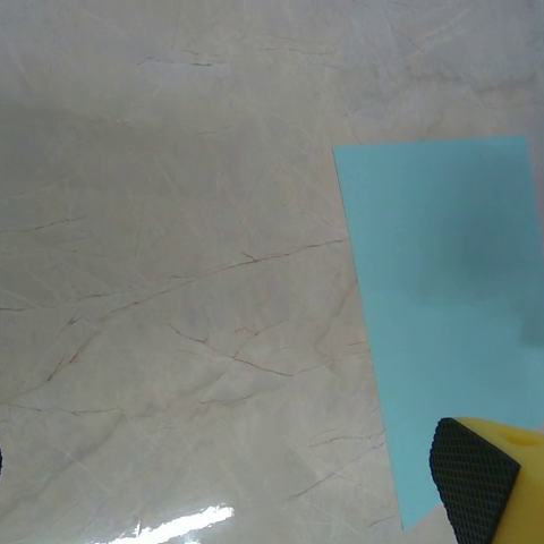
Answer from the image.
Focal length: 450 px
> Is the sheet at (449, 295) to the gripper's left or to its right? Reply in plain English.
Right.
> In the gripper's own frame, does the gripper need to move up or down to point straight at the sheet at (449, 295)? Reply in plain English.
Move the gripper down.
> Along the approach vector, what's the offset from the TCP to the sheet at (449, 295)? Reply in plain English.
It's 14.9 cm.
